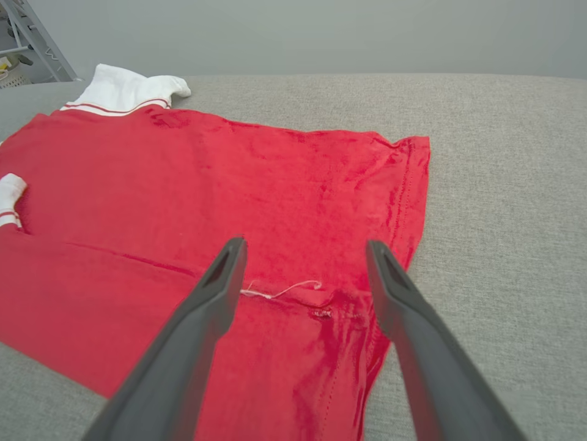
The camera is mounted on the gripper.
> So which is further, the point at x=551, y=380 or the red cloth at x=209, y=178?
the red cloth at x=209, y=178
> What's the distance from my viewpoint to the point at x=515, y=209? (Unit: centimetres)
20.8 centimetres
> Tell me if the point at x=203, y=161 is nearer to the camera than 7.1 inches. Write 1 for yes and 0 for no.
0
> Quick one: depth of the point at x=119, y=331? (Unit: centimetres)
19.2 centimetres
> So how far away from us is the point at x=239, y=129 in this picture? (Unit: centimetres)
29.3 centimetres
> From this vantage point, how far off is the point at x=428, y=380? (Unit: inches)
2.4 inches
